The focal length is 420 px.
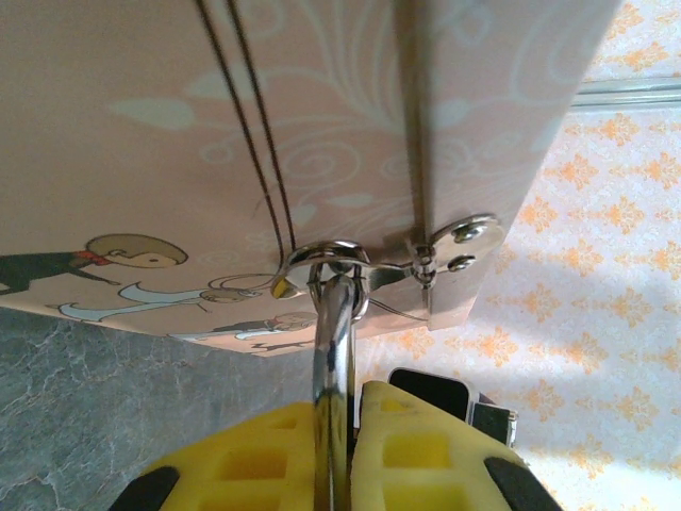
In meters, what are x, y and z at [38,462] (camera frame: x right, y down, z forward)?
(-0.091, 0.063, 0.128)

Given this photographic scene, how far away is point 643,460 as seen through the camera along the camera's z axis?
1.861ft

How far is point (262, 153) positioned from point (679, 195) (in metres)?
0.78

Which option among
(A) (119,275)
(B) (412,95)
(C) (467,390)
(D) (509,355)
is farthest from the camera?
(D) (509,355)

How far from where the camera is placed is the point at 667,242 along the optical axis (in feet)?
2.03

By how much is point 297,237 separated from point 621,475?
0.70m

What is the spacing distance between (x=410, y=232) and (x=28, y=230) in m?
0.07

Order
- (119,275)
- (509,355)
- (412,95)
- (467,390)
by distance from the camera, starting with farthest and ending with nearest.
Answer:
(509,355)
(467,390)
(119,275)
(412,95)

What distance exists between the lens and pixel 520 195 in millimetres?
79

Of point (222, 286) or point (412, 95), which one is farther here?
point (222, 286)

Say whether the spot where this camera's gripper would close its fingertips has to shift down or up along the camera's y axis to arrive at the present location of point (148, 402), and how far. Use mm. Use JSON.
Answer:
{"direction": "down", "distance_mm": 28}

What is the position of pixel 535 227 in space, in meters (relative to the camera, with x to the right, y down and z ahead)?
(0.320, -0.047, 0.665)

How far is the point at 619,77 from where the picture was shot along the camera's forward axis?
0.64m

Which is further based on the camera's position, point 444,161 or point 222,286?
point 222,286

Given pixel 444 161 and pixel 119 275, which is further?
pixel 119 275

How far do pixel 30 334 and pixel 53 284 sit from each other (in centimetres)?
4.8

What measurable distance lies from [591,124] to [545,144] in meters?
0.75

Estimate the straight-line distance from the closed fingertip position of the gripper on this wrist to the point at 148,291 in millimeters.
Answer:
55

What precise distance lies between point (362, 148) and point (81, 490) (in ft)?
0.52

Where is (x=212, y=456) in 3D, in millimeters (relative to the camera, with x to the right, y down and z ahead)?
(-19, 31, 65)

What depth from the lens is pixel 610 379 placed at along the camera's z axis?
0.60 m

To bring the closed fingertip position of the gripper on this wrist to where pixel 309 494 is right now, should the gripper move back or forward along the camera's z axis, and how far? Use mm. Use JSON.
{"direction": "back", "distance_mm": 38}

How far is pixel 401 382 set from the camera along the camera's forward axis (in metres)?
0.22

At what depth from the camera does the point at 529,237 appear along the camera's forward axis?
0.66 m

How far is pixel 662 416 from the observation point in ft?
1.88

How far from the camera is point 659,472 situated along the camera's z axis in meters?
0.56

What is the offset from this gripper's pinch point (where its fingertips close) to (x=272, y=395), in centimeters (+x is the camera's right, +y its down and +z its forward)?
(-4.9, 7.1, 22.5)
